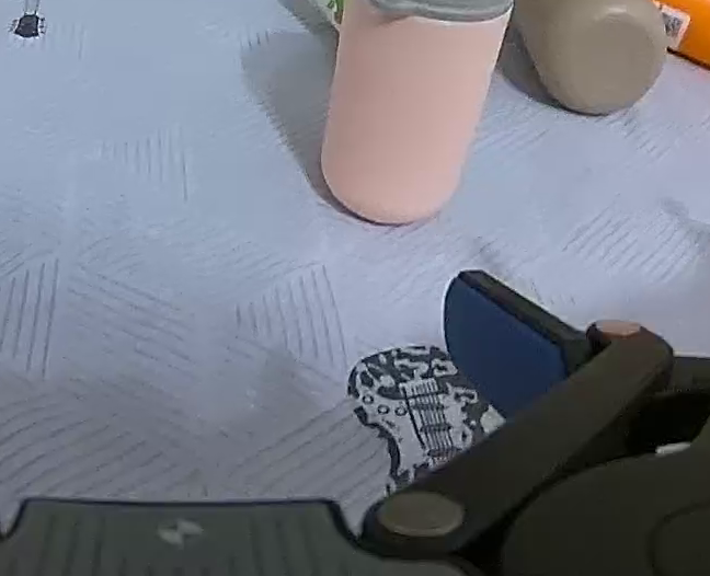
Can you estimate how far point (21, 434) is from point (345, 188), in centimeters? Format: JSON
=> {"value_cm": 16.3}
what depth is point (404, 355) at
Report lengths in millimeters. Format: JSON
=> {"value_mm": 298}
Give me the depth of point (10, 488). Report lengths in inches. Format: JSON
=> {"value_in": 8.9}
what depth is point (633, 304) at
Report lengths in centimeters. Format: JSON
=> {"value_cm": 33.8}
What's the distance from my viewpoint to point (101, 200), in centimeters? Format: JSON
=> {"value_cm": 32.5}
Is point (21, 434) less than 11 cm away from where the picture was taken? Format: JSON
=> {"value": false}
